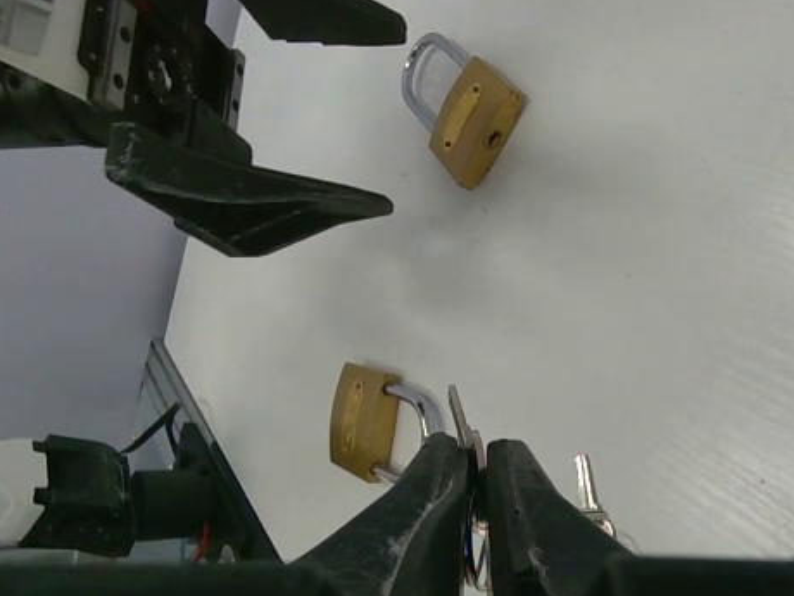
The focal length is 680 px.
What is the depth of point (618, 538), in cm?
27.7
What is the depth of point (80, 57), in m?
0.250
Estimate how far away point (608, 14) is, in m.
0.308
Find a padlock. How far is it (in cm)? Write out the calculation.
Position in the image: (472, 126)
Opposite edges: (429, 143), (480, 61)
Span in pixels = √((480 − 429)² + (143 − 61)²) = 97 px
Real span ≈ 5.2 cm
Depth = focal length × real span ÷ span in pixels = 680 × 5.2 ÷ 97 = 36.5 cm
